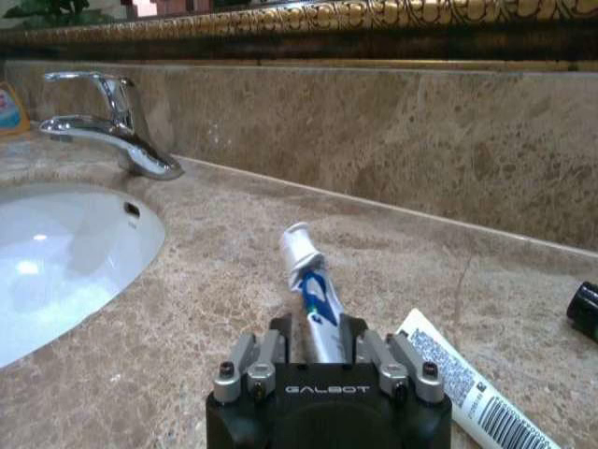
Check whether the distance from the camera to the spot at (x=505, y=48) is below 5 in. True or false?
False.
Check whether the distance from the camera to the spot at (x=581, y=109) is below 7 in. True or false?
False.
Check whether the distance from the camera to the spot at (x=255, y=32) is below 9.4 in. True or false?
False.
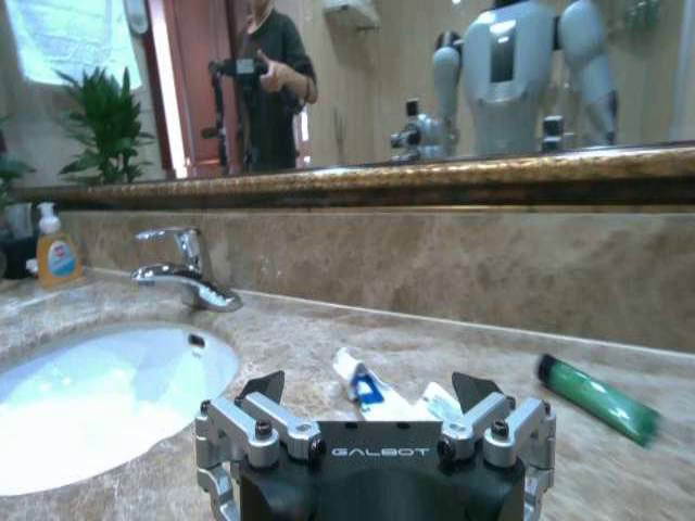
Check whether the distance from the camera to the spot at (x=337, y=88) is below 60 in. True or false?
False.
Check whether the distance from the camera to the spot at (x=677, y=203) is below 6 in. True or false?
False.
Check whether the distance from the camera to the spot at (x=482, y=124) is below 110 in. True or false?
True.
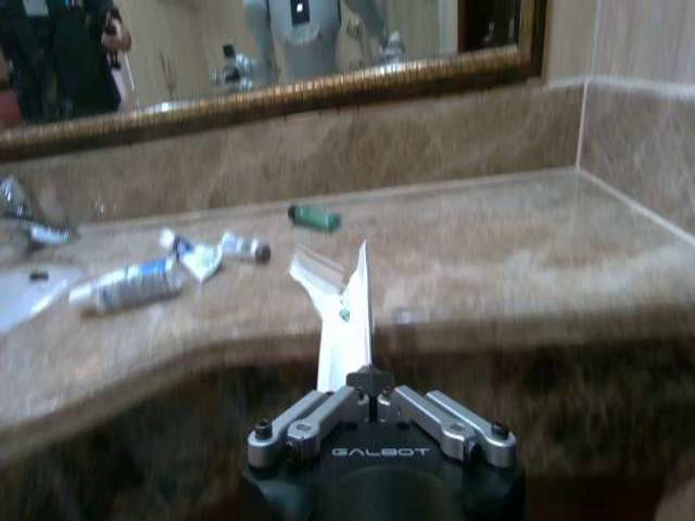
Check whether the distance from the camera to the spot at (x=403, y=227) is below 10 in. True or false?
False.
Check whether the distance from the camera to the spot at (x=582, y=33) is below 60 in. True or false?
True.
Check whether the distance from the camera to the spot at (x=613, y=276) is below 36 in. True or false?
True.
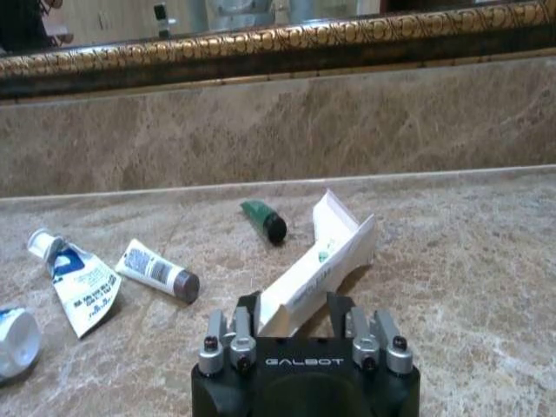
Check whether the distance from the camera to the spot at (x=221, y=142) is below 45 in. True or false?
True.
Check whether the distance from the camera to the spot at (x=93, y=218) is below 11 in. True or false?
False.
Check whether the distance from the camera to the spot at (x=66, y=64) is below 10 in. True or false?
False.
